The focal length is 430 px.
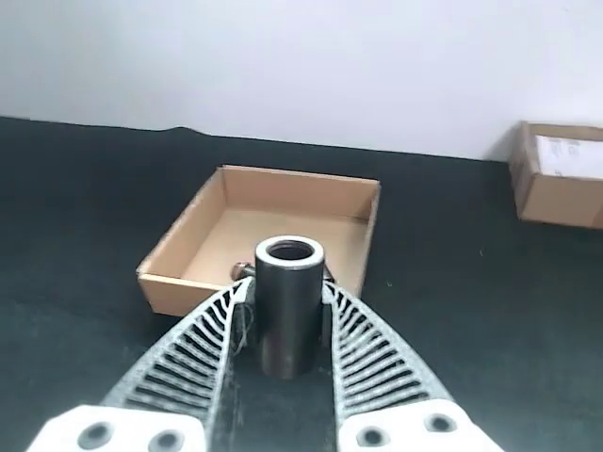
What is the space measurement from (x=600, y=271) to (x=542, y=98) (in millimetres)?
188

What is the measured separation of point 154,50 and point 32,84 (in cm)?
20.1

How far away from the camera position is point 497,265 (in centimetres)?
36.2

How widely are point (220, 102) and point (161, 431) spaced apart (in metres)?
0.497

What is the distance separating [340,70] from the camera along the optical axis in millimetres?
471

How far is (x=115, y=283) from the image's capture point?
14.16 inches

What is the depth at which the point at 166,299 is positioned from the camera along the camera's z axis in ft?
1.036

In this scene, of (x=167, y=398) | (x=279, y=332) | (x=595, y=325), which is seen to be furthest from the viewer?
(x=595, y=325)

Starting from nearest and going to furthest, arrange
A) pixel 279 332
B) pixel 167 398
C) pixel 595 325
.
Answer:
1. pixel 167 398
2. pixel 279 332
3. pixel 595 325

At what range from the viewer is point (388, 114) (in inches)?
19.20

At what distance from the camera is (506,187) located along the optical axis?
0.451 metres

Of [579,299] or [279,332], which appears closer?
[279,332]

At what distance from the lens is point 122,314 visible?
333mm

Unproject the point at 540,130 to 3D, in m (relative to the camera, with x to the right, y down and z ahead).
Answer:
(0.255, -0.093, 0.450)

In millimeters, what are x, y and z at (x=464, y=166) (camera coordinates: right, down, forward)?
(190, -60, 487)

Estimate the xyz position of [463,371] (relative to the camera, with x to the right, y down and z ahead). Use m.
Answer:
(0.110, 0.101, 0.285)

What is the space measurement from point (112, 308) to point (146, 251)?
66 millimetres

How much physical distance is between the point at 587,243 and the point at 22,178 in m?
0.591

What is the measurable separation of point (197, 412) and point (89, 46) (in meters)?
0.561

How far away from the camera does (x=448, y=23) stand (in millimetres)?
419

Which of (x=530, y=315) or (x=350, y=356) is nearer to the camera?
(x=350, y=356)

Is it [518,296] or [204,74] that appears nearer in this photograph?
[518,296]

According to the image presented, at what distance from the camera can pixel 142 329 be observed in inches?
12.63
